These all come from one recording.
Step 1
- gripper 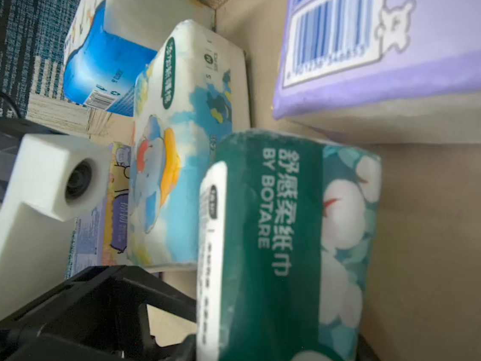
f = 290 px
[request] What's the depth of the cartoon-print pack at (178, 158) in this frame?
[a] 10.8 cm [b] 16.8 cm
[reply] b
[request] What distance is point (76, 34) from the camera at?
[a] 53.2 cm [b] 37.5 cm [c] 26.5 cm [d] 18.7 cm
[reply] c
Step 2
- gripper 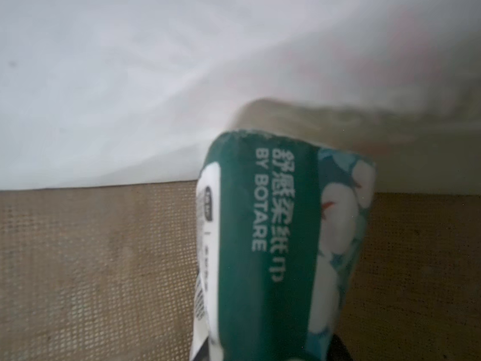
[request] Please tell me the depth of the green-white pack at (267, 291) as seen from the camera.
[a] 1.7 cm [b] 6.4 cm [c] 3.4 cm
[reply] b
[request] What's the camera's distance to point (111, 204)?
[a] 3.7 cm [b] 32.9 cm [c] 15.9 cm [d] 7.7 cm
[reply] c
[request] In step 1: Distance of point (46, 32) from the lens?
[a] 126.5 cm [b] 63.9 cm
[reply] b
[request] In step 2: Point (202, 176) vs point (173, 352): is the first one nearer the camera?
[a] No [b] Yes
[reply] b
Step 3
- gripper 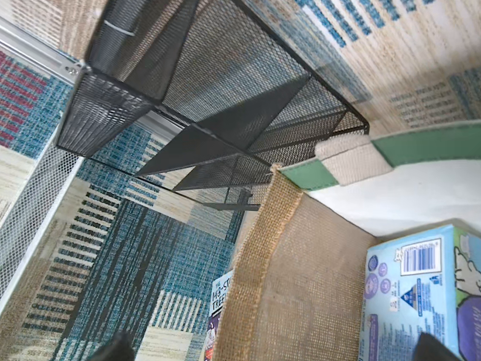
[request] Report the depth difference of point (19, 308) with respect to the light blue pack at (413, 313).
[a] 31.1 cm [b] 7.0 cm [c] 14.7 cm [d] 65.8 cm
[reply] a
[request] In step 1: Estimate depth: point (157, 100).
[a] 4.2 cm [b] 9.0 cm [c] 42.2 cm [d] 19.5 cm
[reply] d
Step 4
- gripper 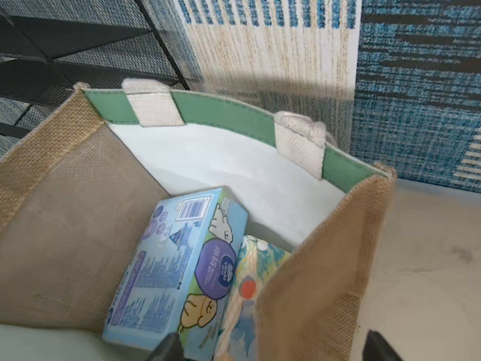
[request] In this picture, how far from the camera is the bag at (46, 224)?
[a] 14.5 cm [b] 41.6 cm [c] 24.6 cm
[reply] c
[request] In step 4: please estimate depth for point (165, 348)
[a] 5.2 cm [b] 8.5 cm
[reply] b
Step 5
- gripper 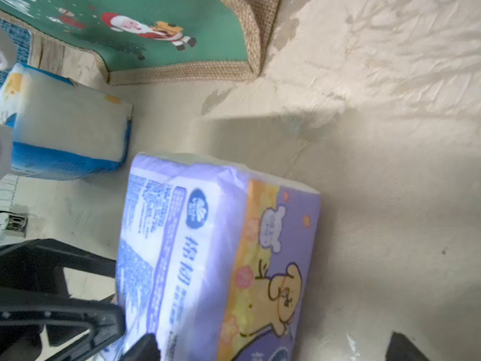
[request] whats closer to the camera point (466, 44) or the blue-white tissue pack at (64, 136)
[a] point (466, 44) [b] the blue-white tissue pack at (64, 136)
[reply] a
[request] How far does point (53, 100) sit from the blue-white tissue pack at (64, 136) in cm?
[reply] 2.8 cm
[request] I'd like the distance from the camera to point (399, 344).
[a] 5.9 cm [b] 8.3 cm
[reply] b
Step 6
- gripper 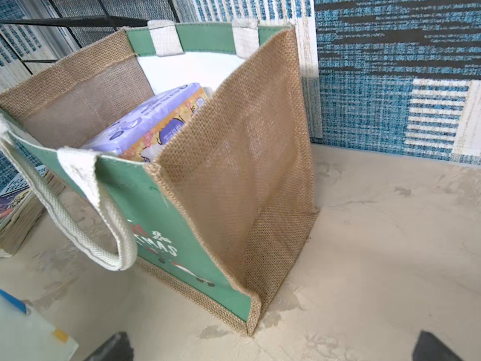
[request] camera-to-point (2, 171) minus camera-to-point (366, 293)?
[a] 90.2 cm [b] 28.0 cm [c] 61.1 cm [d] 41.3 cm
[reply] d
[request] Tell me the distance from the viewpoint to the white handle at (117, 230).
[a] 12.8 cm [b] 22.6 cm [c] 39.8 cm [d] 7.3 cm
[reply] b
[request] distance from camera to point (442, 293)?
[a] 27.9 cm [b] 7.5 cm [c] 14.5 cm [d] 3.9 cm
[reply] a
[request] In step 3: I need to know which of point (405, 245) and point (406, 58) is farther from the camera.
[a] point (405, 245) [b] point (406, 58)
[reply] b
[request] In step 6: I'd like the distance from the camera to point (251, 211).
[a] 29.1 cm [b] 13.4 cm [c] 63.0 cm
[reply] a
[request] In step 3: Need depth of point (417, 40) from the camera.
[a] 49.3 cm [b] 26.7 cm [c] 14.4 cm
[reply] b
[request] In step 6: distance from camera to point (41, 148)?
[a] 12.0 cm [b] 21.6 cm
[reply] b
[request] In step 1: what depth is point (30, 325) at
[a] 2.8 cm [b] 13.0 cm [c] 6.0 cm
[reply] b
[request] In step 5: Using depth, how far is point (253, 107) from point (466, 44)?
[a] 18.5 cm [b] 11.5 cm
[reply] b
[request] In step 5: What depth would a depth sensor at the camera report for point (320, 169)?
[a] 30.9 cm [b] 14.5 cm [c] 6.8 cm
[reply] b
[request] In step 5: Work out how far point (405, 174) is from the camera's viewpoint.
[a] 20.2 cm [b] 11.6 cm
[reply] b
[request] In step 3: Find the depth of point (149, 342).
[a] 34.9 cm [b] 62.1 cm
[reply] b
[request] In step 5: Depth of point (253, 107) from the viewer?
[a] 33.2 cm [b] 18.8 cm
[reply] b
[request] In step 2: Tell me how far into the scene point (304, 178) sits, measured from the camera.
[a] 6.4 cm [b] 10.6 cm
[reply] a
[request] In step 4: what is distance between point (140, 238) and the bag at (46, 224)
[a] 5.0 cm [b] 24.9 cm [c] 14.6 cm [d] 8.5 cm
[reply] d
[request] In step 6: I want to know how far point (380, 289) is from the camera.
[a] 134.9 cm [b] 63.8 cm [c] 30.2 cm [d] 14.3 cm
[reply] c
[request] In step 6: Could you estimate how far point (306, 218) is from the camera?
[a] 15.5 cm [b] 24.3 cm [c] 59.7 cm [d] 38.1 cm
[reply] d
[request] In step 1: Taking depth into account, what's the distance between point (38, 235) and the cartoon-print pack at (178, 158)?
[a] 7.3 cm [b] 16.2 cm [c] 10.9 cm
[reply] a
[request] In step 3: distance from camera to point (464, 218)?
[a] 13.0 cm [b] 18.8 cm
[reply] b
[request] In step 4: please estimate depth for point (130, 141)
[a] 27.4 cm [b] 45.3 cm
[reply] a
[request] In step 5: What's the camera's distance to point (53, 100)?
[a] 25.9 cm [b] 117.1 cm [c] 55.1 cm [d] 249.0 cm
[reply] a
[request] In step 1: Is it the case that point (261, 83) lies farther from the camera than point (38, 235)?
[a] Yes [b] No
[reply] a
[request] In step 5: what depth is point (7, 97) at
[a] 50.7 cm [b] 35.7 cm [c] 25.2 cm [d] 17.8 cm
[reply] c
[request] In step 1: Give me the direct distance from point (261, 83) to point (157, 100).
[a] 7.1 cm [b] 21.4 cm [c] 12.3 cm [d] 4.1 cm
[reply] a
